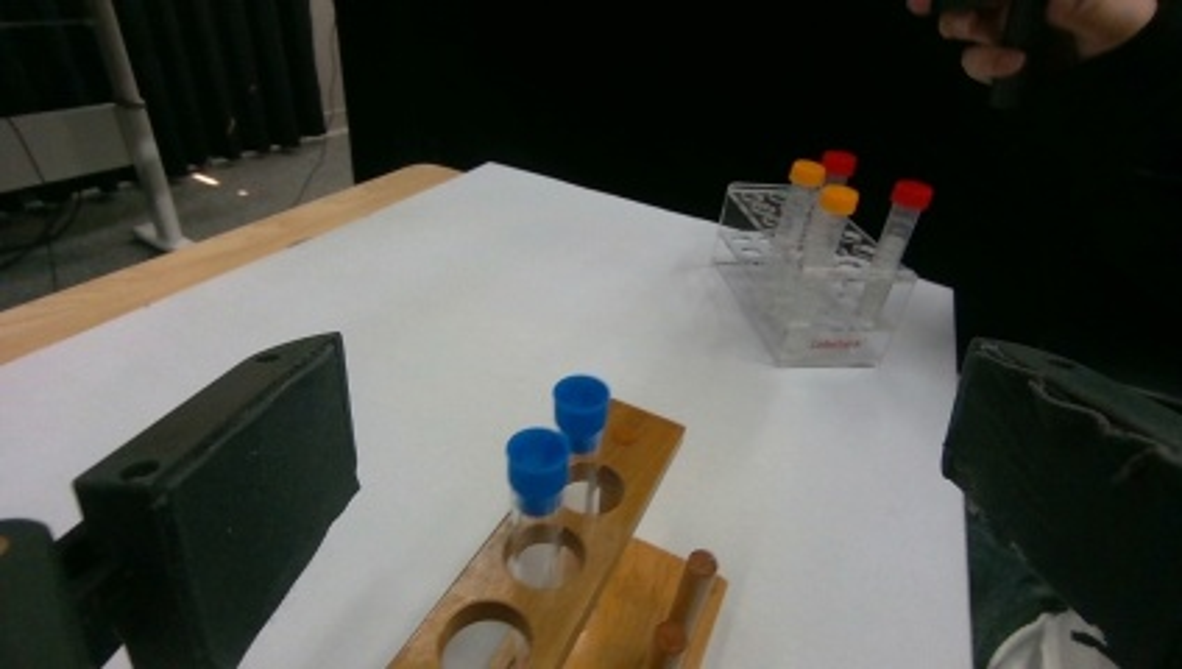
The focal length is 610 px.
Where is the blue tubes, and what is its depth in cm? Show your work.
Pixel: (556, 444)
Endpoints: (514, 507), (558, 507)
Apparent span = 558 - 514 = 44 px
Physical span ~ 1.1 cm
Distance from the camera = focal length * physical span / apparent span = 610 * 1.1 / 44 = 15.2 cm
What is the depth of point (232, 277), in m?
0.439
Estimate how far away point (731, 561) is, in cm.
27.8
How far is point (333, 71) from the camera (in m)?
2.568
